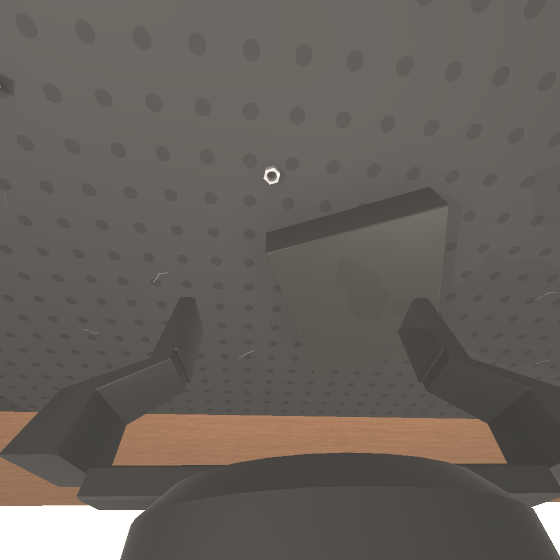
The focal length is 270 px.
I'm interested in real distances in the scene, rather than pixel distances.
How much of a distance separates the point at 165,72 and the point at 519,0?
177mm

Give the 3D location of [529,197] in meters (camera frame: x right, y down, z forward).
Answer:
(0.178, -0.059, 0.194)

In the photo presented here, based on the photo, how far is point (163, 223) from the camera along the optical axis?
202 mm

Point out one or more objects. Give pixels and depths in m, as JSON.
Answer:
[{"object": "nut", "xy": [274, 170], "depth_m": 0.173}, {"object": "box", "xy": [360, 276], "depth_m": 0.201}]

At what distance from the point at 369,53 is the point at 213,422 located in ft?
6.843

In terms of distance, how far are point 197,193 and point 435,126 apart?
0.156 m

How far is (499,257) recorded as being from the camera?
228 mm

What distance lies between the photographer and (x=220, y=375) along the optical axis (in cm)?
33.8

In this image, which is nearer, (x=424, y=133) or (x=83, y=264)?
(x=424, y=133)

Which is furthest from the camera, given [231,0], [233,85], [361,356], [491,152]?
[361,356]

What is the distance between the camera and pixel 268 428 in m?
1.932

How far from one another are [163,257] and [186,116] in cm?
10.8

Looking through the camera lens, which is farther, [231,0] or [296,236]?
[296,236]

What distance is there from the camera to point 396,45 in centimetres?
13.9

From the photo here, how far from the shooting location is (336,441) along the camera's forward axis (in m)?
2.116

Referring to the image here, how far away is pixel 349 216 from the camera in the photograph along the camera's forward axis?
18.9cm

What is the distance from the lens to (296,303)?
217 millimetres

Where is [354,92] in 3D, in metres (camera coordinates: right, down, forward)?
(0.042, -0.105, 0.152)
